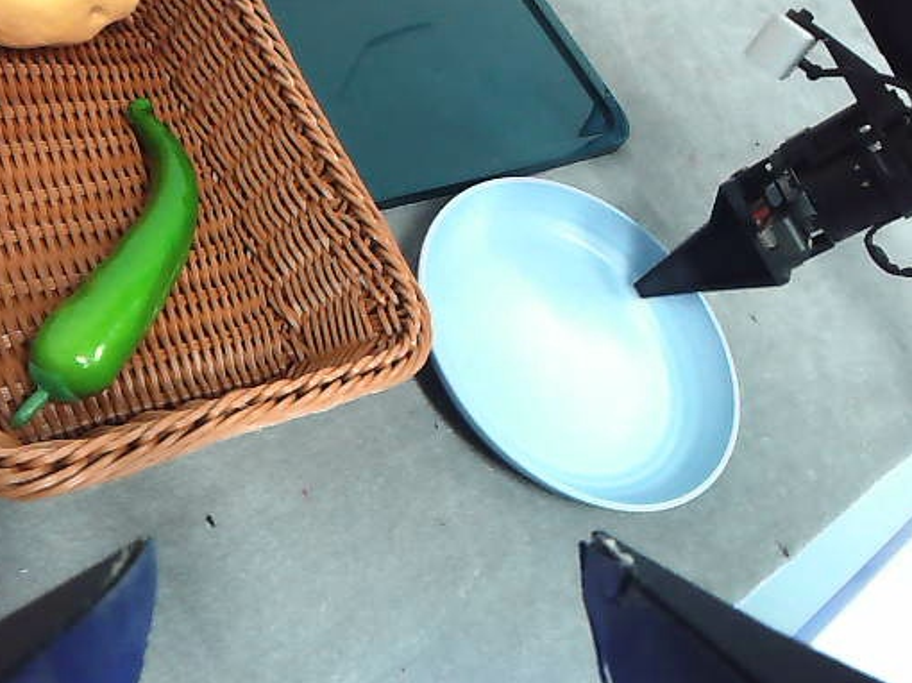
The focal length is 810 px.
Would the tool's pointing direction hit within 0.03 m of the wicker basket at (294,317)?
No

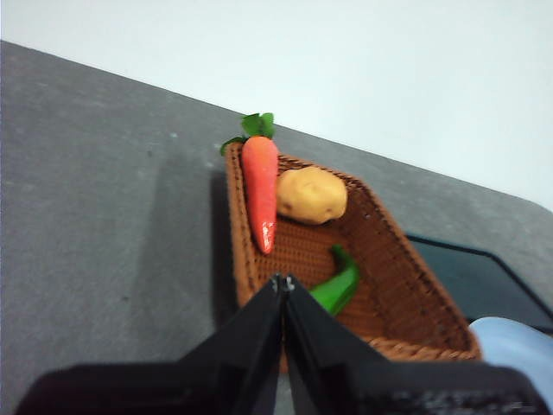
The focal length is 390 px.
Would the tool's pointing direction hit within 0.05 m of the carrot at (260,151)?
Yes

